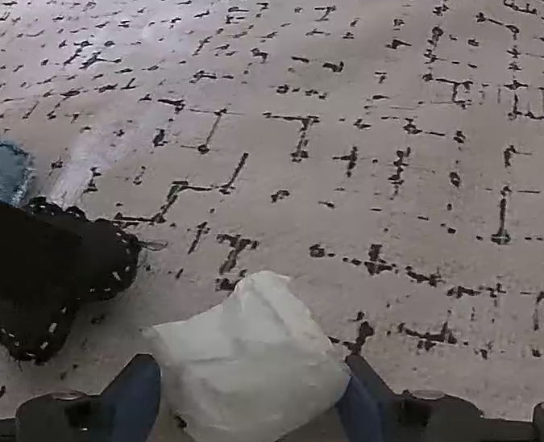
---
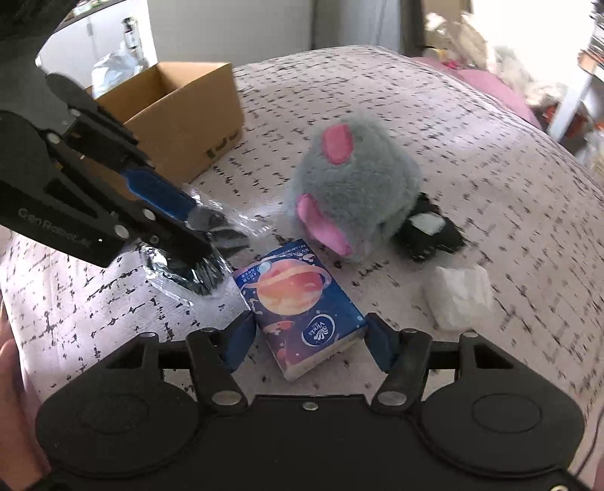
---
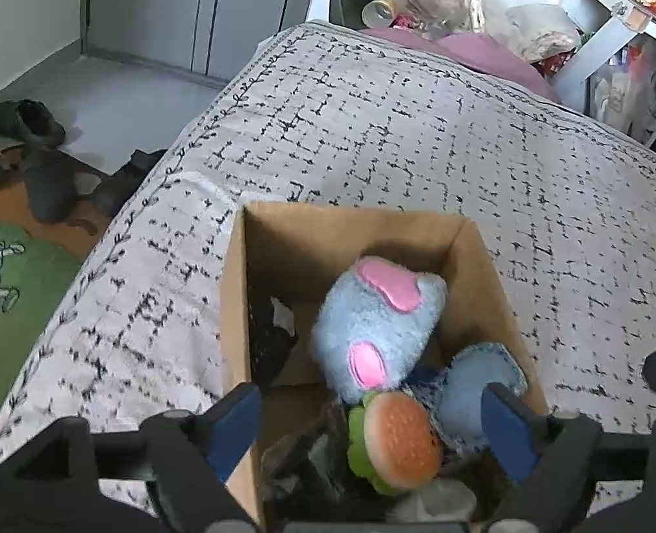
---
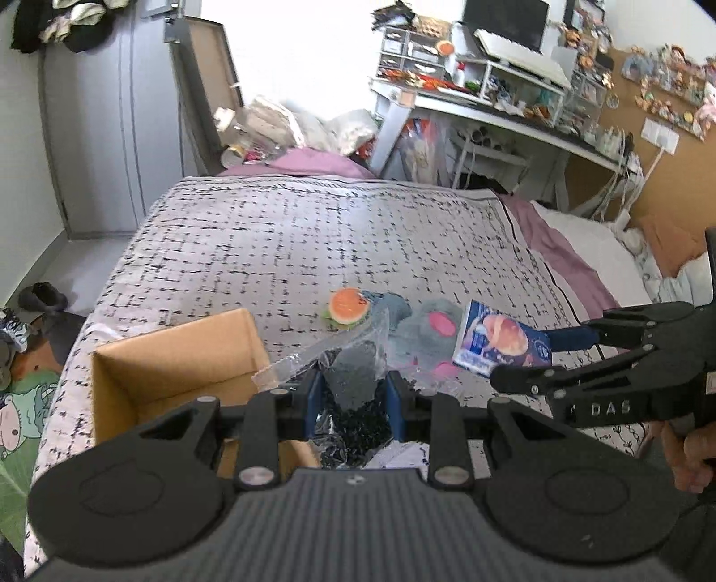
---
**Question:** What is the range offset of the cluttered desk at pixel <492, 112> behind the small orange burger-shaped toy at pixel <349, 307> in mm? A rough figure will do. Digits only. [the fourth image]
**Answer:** 338

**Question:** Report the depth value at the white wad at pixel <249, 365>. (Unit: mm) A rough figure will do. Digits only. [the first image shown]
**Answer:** 126

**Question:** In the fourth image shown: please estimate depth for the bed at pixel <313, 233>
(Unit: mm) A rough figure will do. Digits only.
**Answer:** 563

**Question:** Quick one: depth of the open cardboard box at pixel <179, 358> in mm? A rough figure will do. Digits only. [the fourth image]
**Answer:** 274

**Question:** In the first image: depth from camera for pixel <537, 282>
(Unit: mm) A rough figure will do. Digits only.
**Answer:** 177

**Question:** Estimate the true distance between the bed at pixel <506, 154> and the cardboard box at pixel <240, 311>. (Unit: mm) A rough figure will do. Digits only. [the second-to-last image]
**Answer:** 473

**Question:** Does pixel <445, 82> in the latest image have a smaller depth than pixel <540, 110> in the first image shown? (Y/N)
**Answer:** N

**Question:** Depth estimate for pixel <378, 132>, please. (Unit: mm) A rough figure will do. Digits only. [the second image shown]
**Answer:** 152

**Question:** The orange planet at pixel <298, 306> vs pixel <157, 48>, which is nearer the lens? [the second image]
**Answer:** orange planet at pixel <298, 306>

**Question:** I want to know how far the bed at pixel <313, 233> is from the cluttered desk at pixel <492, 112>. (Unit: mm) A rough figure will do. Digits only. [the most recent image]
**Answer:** 607

